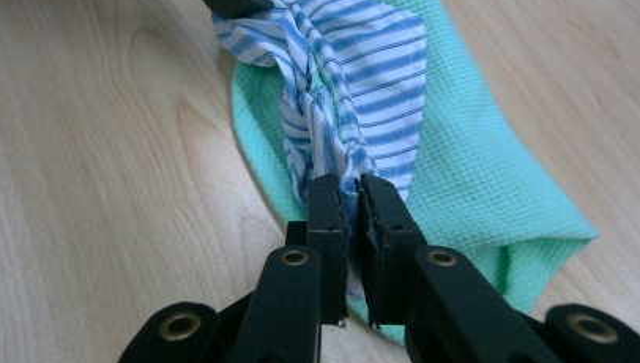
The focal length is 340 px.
Q: whats closer to the camera point x=543, y=201 or point x=599, y=127
Reply in plain English.
A: It looks like point x=543, y=201 is nearer.
Q: Is it the case that point x=241, y=246 is closer to the camera than point x=194, y=82? Yes or no?
A: yes
Q: Judge whether point x=44, y=37 lies more than 6 centimeters away from the camera. Yes or no?
A: yes
